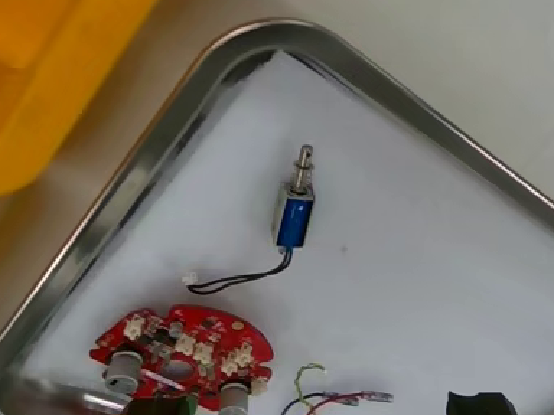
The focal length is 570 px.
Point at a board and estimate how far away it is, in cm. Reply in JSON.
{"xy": [185, 355], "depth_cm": 29.8}
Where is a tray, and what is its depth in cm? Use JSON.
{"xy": [452, 139], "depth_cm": 24.9}
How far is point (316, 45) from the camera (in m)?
0.217
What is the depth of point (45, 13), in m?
0.220
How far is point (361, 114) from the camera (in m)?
0.265
